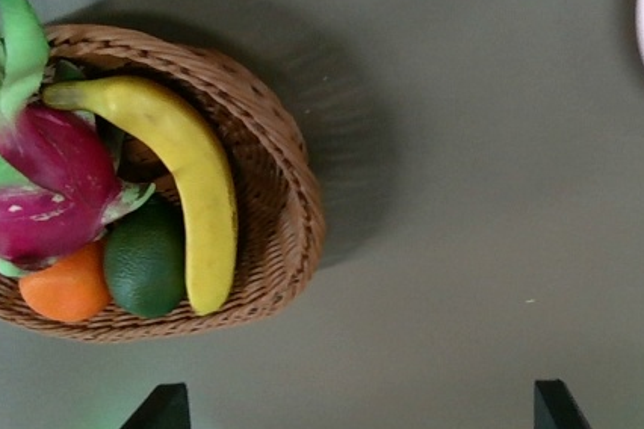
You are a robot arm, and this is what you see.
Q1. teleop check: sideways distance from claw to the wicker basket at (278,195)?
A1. Best guess: 7.7 cm to the left.

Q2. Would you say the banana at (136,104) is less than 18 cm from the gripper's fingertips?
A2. No

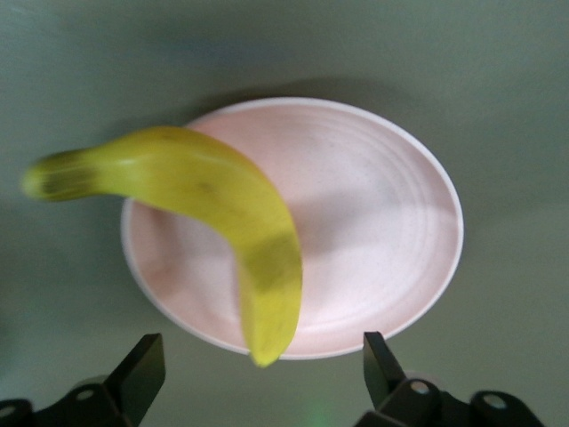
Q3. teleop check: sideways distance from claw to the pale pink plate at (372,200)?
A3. Best guess: 6.2 cm to the right.

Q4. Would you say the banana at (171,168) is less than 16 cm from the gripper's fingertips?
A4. Yes

